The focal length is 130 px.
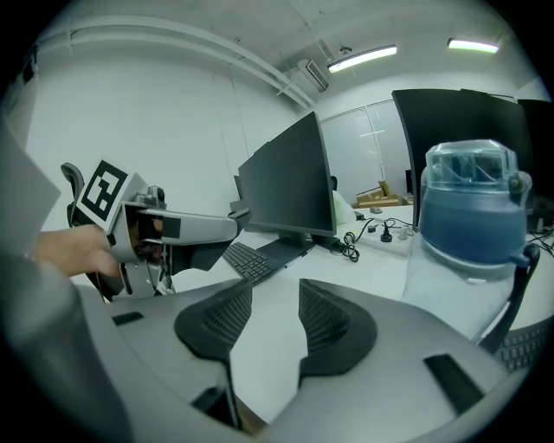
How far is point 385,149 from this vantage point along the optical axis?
176.4cm

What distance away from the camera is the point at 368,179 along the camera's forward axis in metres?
2.11

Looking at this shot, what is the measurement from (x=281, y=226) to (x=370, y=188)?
2453mm

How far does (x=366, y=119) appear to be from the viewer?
5.902ft

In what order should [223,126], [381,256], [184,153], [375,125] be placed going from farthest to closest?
1. [375,125]
2. [223,126]
3. [184,153]
4. [381,256]

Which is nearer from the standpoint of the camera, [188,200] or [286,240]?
[286,240]

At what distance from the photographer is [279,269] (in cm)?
40.9

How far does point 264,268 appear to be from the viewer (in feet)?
1.36

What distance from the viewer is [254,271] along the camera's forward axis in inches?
16.48

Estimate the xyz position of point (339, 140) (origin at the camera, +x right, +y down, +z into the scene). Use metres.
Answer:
(1.234, -1.532, 2.238)

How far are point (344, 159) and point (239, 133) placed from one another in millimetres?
1984

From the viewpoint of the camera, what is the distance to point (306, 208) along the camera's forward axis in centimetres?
36.4

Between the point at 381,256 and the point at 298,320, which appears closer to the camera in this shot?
the point at 298,320

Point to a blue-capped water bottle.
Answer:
(472, 216)

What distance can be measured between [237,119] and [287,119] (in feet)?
4.20

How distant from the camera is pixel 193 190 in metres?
1.07

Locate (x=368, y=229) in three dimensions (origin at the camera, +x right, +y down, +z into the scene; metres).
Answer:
(0.362, 0.049, 0.460)

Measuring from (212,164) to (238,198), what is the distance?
0.45 meters
